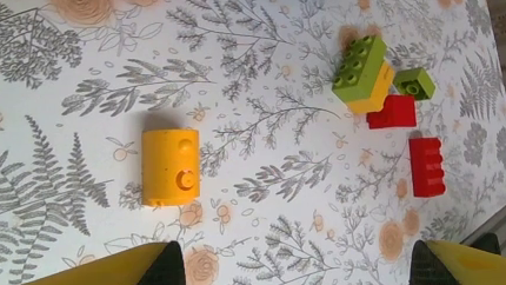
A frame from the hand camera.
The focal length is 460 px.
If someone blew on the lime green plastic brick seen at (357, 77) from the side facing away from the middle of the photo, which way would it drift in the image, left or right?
left
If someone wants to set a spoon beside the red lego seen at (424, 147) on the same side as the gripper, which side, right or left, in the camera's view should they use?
left
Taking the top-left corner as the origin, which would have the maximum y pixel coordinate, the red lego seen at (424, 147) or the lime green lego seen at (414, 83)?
the red lego
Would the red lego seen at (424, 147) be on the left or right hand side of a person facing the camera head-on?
left
